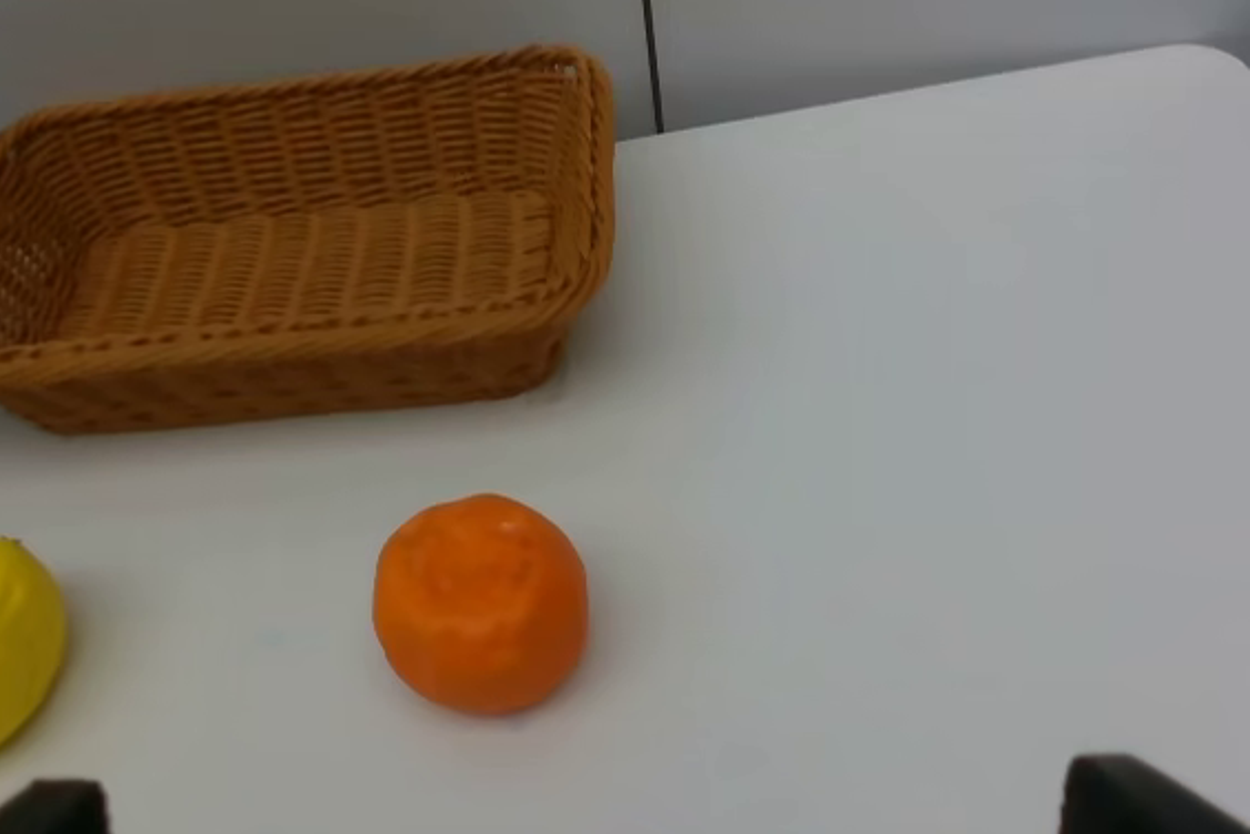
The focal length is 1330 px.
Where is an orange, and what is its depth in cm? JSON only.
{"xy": [481, 582], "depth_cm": 41.9}
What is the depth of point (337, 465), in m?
0.534
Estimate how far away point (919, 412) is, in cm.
50.3
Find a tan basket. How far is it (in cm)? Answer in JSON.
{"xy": [357, 240], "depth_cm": 64.5}
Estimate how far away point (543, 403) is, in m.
0.539
